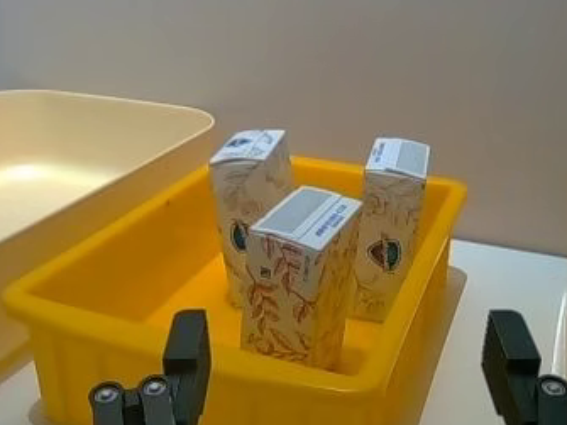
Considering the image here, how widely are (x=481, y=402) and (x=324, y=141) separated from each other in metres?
0.262

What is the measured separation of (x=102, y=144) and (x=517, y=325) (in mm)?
520

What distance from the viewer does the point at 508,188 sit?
50.0cm

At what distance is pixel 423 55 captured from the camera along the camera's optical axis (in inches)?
19.15

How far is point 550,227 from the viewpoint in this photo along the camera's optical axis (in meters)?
0.498

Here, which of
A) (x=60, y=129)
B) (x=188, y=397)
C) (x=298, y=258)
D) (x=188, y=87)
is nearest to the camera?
(x=188, y=397)

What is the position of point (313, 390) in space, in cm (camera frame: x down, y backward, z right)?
(6.5, -24.4, 1.1)

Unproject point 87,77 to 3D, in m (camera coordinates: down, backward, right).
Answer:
(-0.125, -0.616, -0.181)

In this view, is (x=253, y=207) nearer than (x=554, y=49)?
Yes

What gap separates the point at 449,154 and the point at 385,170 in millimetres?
158

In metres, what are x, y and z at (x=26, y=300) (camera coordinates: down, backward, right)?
(0.039, -0.298, -0.114)

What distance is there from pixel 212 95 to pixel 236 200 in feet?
0.680

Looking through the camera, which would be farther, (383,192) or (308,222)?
(383,192)

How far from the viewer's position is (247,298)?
30.8 centimetres

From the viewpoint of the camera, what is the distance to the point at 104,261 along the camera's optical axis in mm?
362

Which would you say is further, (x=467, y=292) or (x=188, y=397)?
(x=467, y=292)

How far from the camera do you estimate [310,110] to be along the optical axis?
1.769ft

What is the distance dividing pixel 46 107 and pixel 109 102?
0.072 metres

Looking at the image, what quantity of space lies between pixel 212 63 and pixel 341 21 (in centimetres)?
12.0

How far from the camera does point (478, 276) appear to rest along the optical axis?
1.557ft

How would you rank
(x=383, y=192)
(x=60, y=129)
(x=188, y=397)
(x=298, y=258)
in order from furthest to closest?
(x=60, y=129)
(x=383, y=192)
(x=298, y=258)
(x=188, y=397)

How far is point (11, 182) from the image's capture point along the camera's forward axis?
2.060 ft

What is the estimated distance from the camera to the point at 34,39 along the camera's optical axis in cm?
62.2
